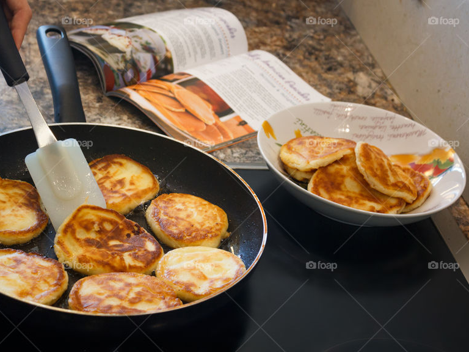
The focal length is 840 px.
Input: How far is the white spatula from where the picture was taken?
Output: It's 685 millimeters away.
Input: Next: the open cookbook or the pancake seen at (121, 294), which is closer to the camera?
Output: The pancake is closer.
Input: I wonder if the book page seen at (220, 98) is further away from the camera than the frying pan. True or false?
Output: true
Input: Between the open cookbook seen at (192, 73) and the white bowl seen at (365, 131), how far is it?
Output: Around 213 millimeters, point to point.
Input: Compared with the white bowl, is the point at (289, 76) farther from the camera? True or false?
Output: true
